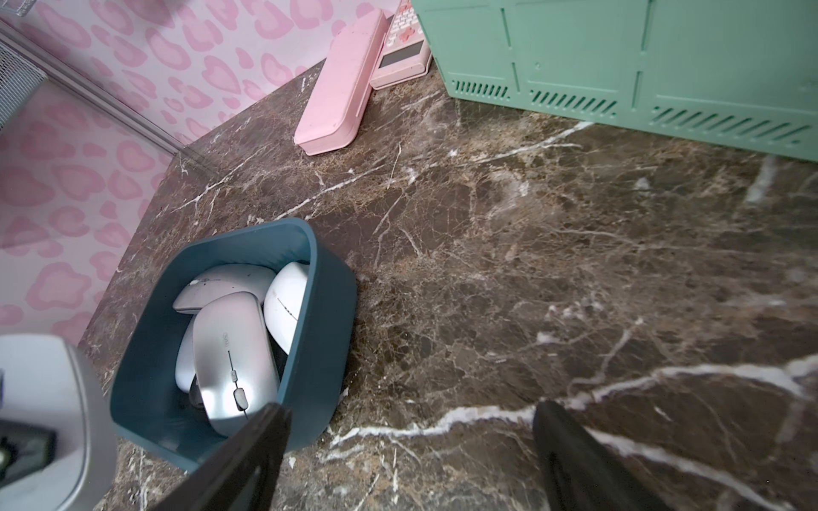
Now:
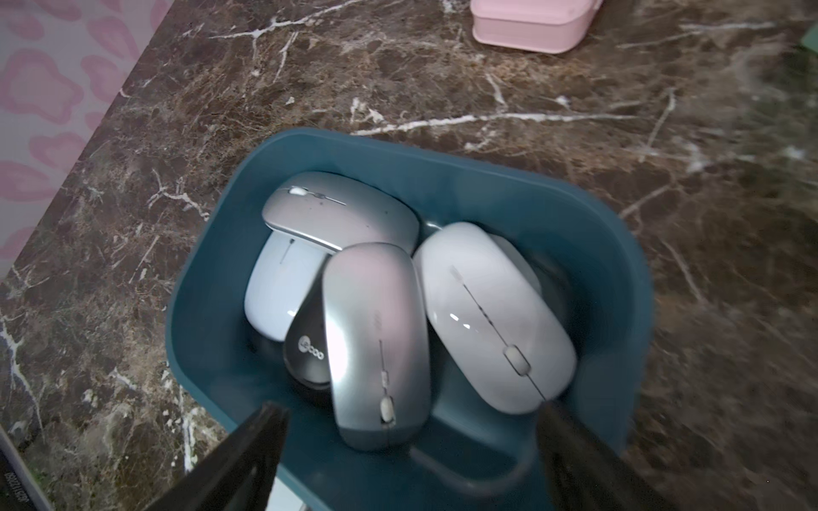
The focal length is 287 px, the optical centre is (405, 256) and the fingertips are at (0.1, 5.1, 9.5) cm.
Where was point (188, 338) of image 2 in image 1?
[127, 404]
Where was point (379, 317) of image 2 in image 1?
[226, 336]
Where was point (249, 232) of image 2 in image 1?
[174, 324]
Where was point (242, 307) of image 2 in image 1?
[174, 379]
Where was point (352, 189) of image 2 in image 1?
[229, 269]
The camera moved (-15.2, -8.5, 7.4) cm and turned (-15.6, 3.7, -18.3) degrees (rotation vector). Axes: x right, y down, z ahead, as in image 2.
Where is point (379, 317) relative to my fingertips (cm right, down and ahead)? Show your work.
Match in image 1: (226, 336)
Lens distortion: small
Without the rotation = (226, 336) rotated by (15.6, -3.7, 18.3) degrees = (197, 194)
Shift in x = 197 − 379 = -182 px
Pixels from centre = 197 − 405 = -208 px
Depth = (focal length × move right − pixels from centre × move ahead) / shift = (287 × (-15.2) − (-208) × 7.4) / (-182) = (-4362.4 − (-1539.2)) / (-182) = -2823.2 / (-182) = 15.5 cm
Right of the camera ≈ -1.4 cm
Down from the camera ≈ 3.1 cm
From the fingertips = (right, down, depth) − fingertips = (-1.4, 3.1, 15.5) − (0.1, 5.1, 9.5) = (-1.5, -2.0, 6.0) cm
Between the fingers? no
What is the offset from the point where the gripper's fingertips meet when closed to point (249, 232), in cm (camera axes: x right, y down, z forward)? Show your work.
Match in image 1: (174, 324)
Lens distortion: small
Without the rotation = (174, 324) rotated by (15.6, -3.7, 18.3) degrees = (142, 164)
Shift in x = 142 − 249 = -107 px
Pixels from centre = 142 − 405 = -263 px
Depth = (focal length × move right − pixels from centre × move ahead) / shift = (287 × (-15.2) − (-263) × 7.4) / (-107) = (-4362.4 − (-1946.2)) / (-107) = -2416.2 / (-107) = 22.6 cm
Right of the camera = (x − centre x) × depth / focal length = (249 − 405) × 22.6 / 287 = -12.3 cm
Down from the camera = (y − centre y) × depth / focal length = (232 − 256) × 22.6 / 287 = -1.9 cm
From the fingertips = (right, down, depth) − fingertips = (-12.3, -1.9, 22.6) − (0.1, 5.1, 9.5) = (-12.4, -7.0, 13.1) cm
Between the fingers? no
